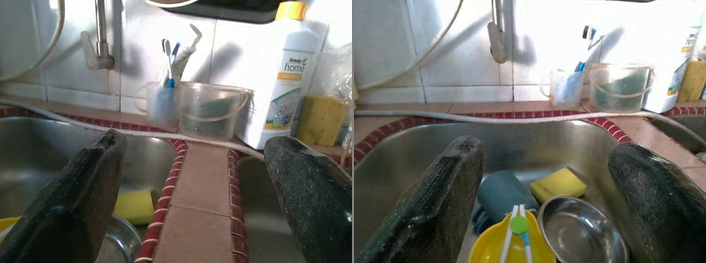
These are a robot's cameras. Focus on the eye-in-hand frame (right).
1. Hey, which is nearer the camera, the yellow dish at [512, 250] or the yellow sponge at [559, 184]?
the yellow dish
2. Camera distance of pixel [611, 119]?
approximately 0.424 meters
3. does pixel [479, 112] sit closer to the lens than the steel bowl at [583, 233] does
no
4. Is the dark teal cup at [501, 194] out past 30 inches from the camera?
no
